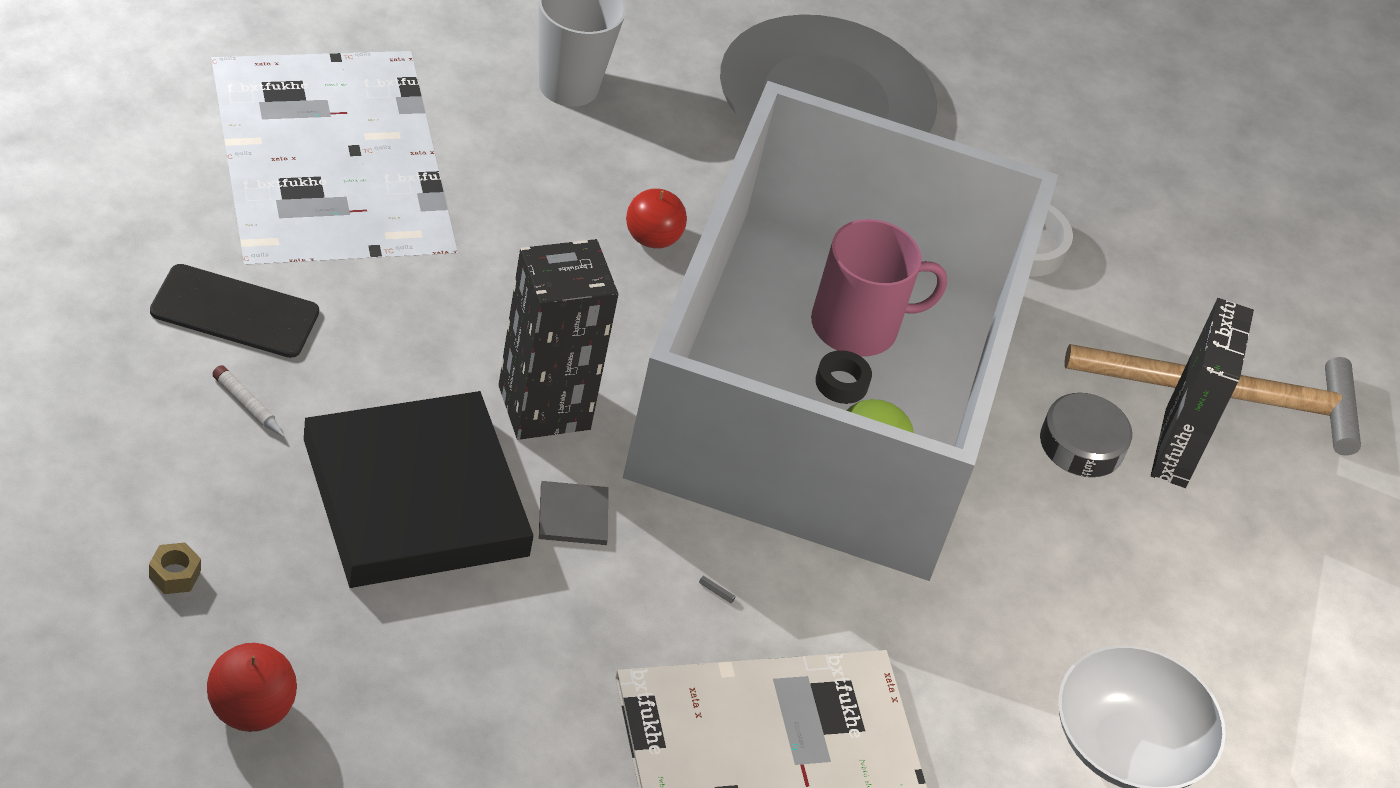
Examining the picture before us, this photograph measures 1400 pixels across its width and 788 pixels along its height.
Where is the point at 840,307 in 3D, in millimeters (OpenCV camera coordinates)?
(137, -84, 2450)

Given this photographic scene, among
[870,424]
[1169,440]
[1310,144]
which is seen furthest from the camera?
[1310,144]

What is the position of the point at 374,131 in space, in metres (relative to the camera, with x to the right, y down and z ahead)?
(-0.335, -0.270, 2.588)

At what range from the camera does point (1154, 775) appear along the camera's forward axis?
2214 millimetres

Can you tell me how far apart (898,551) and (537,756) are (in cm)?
39.9

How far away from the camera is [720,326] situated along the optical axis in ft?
8.151

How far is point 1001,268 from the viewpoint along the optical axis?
2550mm

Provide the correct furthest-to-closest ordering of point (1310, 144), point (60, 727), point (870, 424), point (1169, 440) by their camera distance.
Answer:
point (1310, 144) → point (1169, 440) → point (870, 424) → point (60, 727)

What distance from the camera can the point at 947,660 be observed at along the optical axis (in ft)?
7.432

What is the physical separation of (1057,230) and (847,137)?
290mm

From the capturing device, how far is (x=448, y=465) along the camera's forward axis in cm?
227.5

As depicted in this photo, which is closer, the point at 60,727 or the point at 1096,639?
the point at 60,727

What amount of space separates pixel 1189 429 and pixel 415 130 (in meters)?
0.844

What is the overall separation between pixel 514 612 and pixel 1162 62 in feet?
3.637

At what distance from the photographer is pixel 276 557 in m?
2.218

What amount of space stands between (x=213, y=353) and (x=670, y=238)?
470 millimetres

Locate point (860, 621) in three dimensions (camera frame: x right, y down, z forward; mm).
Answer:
(145, 206, 2278)

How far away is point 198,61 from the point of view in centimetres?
261.3

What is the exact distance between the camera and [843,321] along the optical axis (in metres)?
2.459

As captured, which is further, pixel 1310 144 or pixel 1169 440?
pixel 1310 144

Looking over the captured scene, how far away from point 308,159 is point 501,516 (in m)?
0.507

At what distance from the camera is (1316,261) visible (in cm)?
269.5

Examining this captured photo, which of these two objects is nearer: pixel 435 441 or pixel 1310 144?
pixel 435 441
